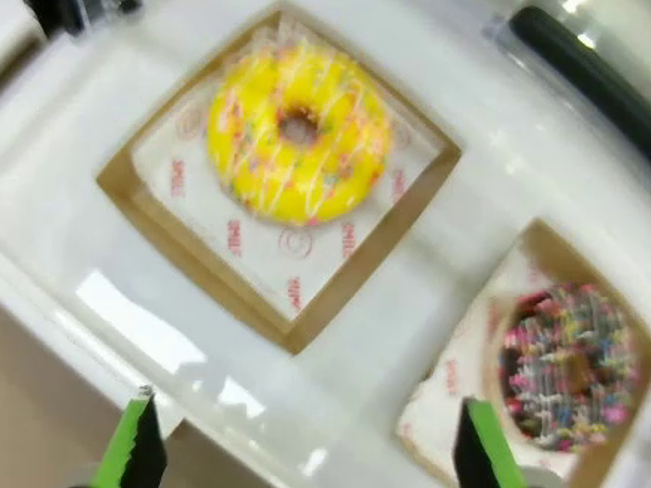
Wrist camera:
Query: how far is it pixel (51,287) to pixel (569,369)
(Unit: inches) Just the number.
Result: 10.8
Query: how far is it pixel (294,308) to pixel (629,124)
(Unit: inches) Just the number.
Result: 7.9
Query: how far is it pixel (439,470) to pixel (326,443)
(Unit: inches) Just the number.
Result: 2.5
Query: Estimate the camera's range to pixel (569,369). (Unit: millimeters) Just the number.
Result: 266
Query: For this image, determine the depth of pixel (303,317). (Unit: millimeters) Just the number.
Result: 272
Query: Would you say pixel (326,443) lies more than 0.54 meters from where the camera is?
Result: Nope.
